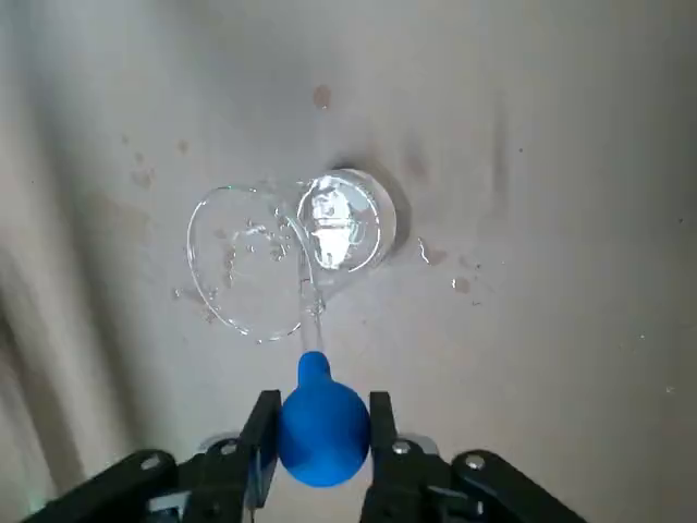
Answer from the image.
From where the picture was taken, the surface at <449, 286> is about 31.1 centimetres away.
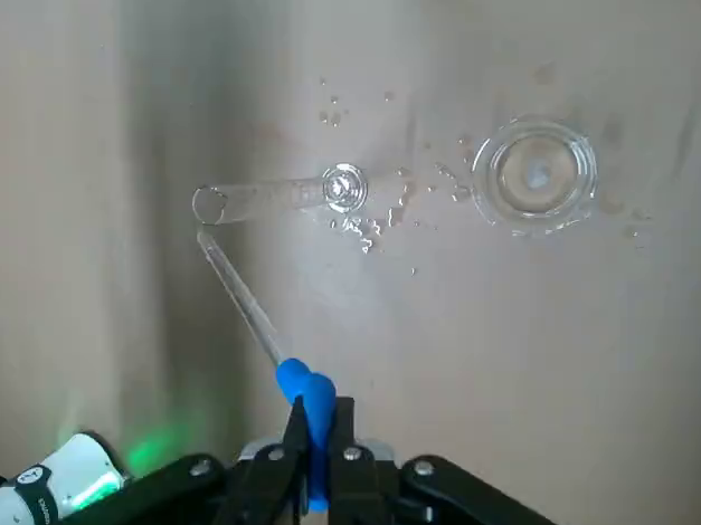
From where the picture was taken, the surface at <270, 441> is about 12.0 centimetres away.
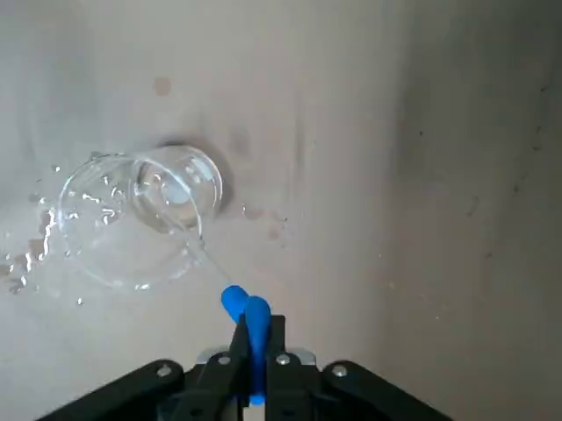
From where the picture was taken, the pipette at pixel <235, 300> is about 17.6 centimetres away.
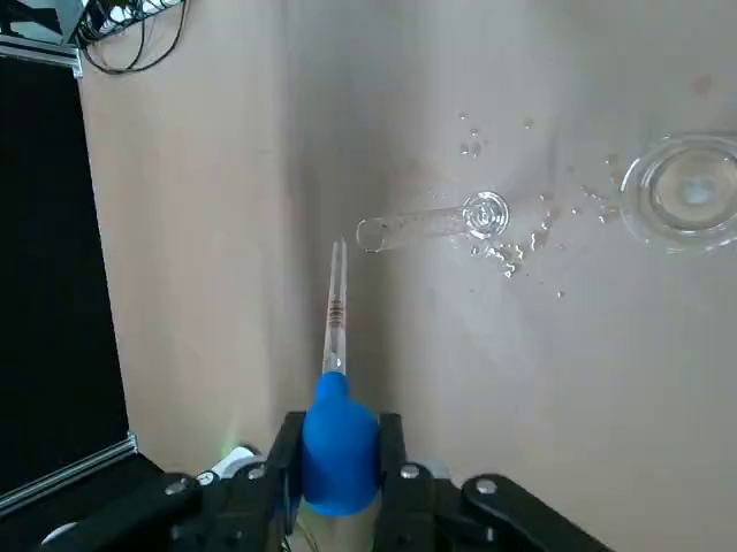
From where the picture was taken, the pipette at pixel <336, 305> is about 22.4 centimetres away.
